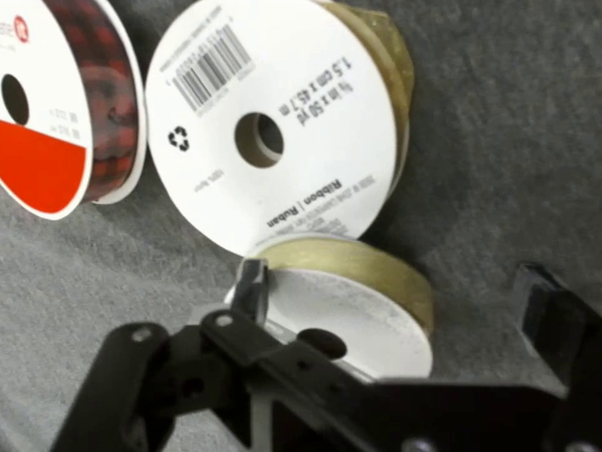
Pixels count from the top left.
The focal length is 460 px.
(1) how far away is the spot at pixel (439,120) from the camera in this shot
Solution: 6.0 in.
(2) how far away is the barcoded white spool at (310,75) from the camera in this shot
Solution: 5.6 in.
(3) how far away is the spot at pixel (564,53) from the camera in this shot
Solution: 5.2 in.
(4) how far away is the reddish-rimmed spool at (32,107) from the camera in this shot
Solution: 6.7 in.
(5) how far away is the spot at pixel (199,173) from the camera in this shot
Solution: 6.8 in.
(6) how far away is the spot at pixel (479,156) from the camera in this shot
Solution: 6.0 in.
